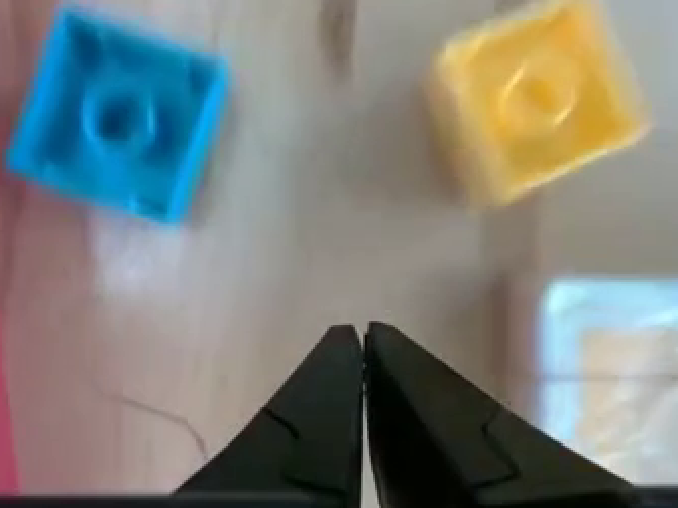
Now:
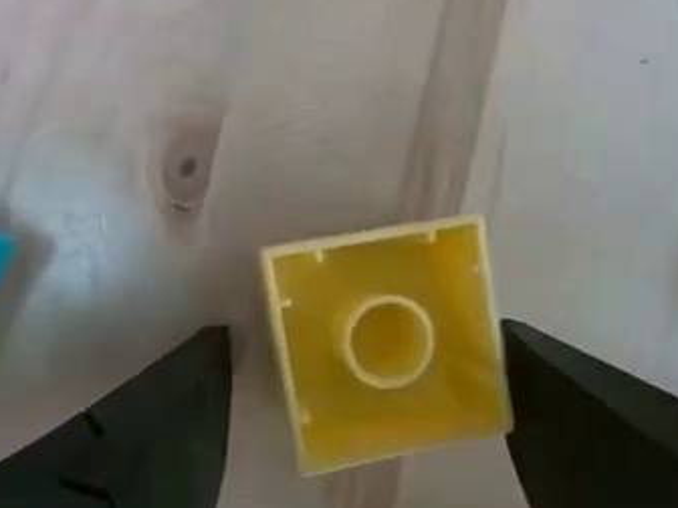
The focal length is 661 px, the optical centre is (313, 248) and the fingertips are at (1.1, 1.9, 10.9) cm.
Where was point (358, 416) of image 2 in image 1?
[521, 161]
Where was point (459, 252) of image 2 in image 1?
[578, 18]
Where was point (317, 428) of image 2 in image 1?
[507, 162]
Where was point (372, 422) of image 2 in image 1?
[533, 162]
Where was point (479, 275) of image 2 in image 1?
[598, 28]
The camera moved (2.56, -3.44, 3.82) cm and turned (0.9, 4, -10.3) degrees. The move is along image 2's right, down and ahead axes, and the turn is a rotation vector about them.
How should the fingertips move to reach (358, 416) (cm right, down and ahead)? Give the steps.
Match in image 1: (521, 161)
Lens distortion: small
Without the rotation = (521, 161) rotated by (-0.9, -4, 10.3) degrees = (482, 207)
Shift in y = 207 - 416 = -209 px
Pixels from centre = 207 - 248 = -41 px
Depth = (focal length * move down - pixels from centre * move ahead) / shift = (661 * (-3.44) - (-41) * 3.82) / (-209) = (-2273.84 - (-156.62)) / (-209) = -2117.22 / (-209) = 10.1 cm
Right of the camera = (x - centre x) * depth / focal length = (358 - 313) * 10.1 / 661 = 0.7 cm
Down from the camera = (y - centre y) * depth / focal length = (416 - 248) * 10.1 / 661 = 2.6 cm
From the fingertips = (right, down, depth) - fingertips = (0.7, 2.6, 10.1) - (1.1, 1.9, 10.9) = (-0.4, 0.7, -0.8) cm
Between the fingers? yes
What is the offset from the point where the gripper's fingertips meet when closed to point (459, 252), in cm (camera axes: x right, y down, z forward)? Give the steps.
Match in image 1: (578, 18)
Lens distortion: small
Without the rotation = (578, 18) rotated by (-0.9, -4, 10.3) degrees = (559, 81)
Shift in y = 81 - 252 = -171 px
Pixels from centre = 81 - 248 = -167 px
Depth = (focal length * move down - pixels from centre * move ahead) / shift = (661 * (-3.44) - (-167) * 3.82) / (-171) = (-2273.84 - (-637.94)) / (-171) = -1635.9 / (-171) = 9.6 cm
Right of the camera = (x - centre x) * depth / focal length = (459 - 313) * 9.6 / 661 = 2.1 cm
Down from the camera = (y - centre y) * depth / focal length = (252 - 248) * 9.6 / 661 = 0.1 cm
From the fingertips = (right, down, depth) - fingertips = (2.1, 0.1, 9.6) - (1.1, 1.9, 10.9) = (1.0, -1.8, -1.3) cm
Between the fingers? no
